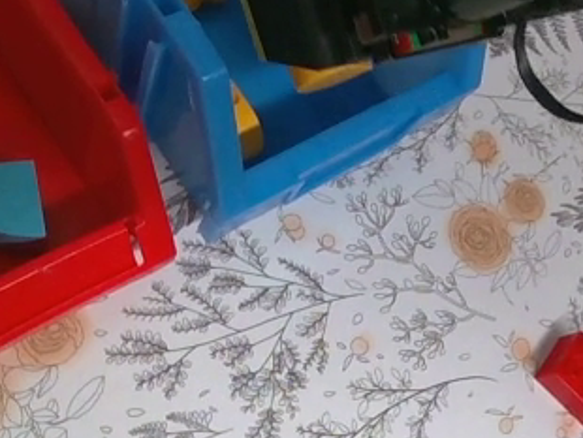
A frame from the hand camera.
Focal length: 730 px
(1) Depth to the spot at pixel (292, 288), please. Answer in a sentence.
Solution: From where the picture was taken, the spot at pixel (292, 288) is about 0.357 m away.
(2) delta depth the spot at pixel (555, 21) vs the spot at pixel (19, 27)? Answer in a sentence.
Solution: Behind the spot at pixel (19, 27), at a greater camera distance, sits the spot at pixel (555, 21), by 0.154 m.
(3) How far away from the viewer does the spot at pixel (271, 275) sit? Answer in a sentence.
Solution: Judging by eye, the spot at pixel (271, 275) is 0.356 m from the camera.
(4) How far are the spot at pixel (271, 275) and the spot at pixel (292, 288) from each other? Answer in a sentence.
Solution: In the real scene, the spot at pixel (271, 275) and the spot at pixel (292, 288) are separated by 0.012 m, point to point.
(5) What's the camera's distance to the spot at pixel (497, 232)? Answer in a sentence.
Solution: In camera coordinates, the spot at pixel (497, 232) has a depth of 0.402 m.
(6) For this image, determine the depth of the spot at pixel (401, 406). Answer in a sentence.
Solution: From the viewpoint of this photo, the spot at pixel (401, 406) is 0.353 m away.
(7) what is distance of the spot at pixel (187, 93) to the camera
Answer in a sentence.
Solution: The spot at pixel (187, 93) appears at a camera distance of 0.271 m.
